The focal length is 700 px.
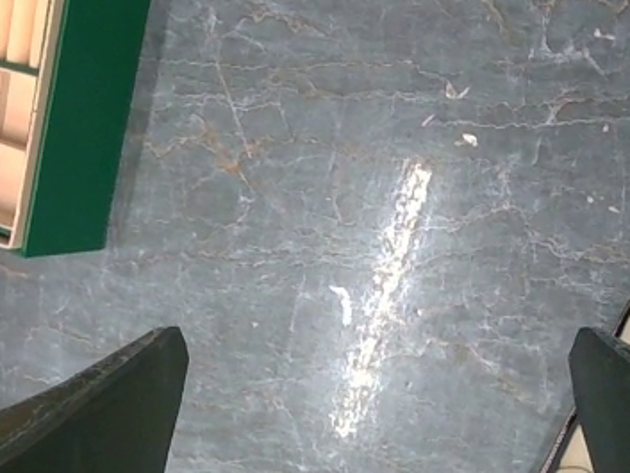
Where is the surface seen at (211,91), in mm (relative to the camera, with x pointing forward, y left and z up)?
(397, 57, 80)

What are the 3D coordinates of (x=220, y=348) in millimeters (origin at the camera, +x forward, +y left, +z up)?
(405, 53, -64)

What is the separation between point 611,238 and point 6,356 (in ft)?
1.27

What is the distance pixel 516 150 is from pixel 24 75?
0.27 metres

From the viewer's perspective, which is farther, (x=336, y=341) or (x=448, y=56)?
(x=336, y=341)

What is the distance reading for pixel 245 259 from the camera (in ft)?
1.29

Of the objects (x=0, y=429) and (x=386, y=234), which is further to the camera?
(x=386, y=234)

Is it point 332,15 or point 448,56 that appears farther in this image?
point 332,15

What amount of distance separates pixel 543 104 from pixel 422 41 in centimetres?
6.8

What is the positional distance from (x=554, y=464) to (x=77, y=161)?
0.966 ft

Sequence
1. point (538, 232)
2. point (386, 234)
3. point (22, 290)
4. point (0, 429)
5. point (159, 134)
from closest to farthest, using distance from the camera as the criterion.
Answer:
1. point (0, 429)
2. point (538, 232)
3. point (386, 234)
4. point (159, 134)
5. point (22, 290)

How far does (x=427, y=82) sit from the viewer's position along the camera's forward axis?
0.34m

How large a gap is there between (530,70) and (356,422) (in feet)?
0.65

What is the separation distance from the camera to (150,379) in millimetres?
131

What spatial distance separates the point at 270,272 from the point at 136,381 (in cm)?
26.3

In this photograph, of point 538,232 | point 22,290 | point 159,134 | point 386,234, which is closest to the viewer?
point 538,232

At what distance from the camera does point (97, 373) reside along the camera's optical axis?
4.61 inches

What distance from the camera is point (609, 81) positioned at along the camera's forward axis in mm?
303

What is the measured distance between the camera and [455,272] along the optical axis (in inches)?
13.38

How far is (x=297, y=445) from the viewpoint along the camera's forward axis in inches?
15.20

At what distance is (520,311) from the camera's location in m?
0.33

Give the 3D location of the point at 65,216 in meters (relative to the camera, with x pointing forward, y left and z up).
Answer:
(0.403, 0.138, 0.011)

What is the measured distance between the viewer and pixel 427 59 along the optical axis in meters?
0.34
